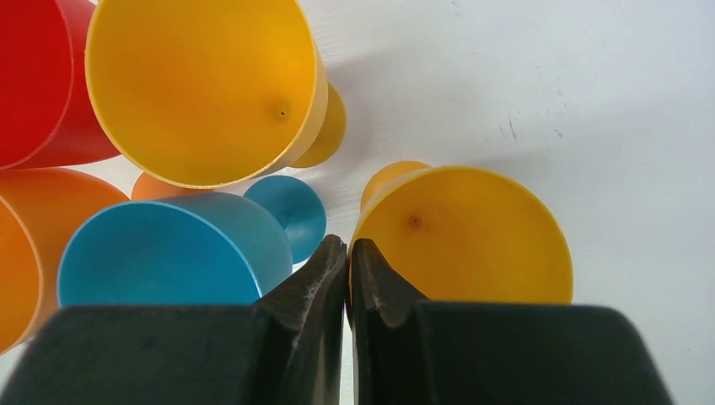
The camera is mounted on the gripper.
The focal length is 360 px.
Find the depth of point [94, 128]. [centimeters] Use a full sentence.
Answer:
Point [94, 128] is at a depth of 14.9 cm.
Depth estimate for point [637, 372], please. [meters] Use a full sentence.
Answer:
The z-distance from the camera to point [637, 372] is 0.031 m.
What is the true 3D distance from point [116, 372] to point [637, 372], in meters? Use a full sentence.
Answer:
Taking depth into account, point [116, 372] and point [637, 372] are 0.044 m apart.
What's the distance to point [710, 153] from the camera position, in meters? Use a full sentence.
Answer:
From where the picture was taken, point [710, 153] is about 0.278 m away.
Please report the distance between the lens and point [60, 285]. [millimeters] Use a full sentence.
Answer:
The range from the camera to point [60, 285] is 142 mm.
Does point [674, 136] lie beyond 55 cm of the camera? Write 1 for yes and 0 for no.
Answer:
0
